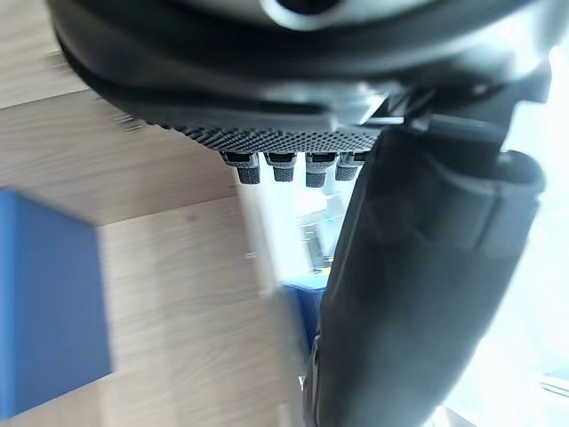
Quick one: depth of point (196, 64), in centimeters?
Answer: 4.3 centimeters or so.
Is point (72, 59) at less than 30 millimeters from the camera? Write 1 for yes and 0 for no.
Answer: 0
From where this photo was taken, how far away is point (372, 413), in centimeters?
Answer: I'd estimate 6.2 centimeters.
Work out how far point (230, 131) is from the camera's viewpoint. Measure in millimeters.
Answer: I'd say 68 millimeters.
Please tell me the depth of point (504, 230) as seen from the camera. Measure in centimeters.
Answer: I'd say 4.8 centimeters.
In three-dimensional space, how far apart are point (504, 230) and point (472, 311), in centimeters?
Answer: Roughly 1.7 centimeters.
